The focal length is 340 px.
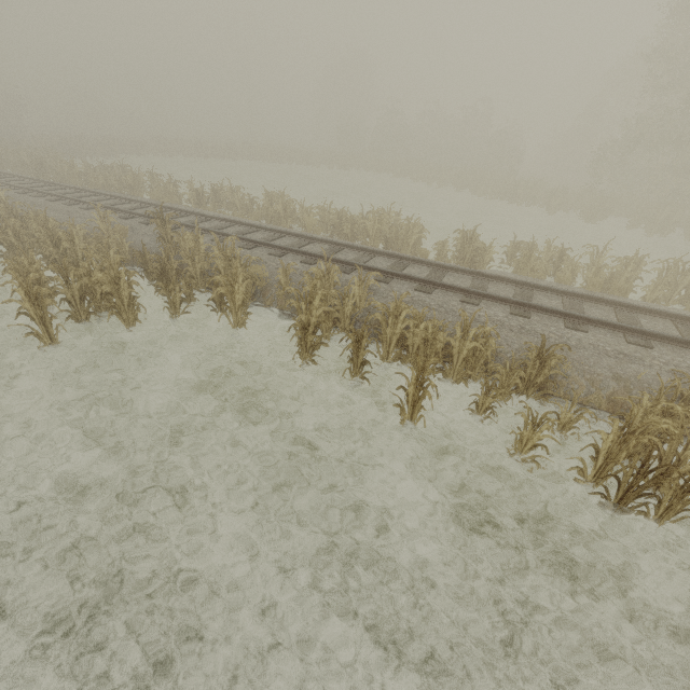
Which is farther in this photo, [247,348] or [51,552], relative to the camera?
[247,348]

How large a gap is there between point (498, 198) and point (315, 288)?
1042 inches

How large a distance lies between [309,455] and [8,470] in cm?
455

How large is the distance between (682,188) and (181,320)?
28.0 m

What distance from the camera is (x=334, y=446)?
6.04 metres

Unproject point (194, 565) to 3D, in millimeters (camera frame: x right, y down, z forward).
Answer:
(-1877, 2751, 4305)

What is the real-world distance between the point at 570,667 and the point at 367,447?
353cm

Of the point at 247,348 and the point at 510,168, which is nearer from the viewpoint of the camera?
the point at 247,348

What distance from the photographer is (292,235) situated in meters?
12.7

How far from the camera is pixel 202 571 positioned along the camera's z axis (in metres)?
4.25

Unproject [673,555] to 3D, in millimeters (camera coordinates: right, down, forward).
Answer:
(4557, 2926, 4789)

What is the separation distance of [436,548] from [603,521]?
8.79 feet

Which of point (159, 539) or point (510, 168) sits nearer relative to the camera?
point (159, 539)

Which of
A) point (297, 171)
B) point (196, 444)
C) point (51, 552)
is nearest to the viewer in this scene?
point (51, 552)

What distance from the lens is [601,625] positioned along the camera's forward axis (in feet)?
13.3

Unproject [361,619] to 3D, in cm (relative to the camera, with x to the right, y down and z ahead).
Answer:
(19, 314, 395)

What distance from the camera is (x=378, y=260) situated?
1127 centimetres

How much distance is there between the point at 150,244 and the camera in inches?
467

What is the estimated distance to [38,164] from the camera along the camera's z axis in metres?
21.5

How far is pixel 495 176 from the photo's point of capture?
29391 millimetres

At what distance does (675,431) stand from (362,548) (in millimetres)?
4422

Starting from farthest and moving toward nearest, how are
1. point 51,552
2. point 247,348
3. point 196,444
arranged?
point 247,348 > point 196,444 > point 51,552

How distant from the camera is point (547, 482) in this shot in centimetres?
570
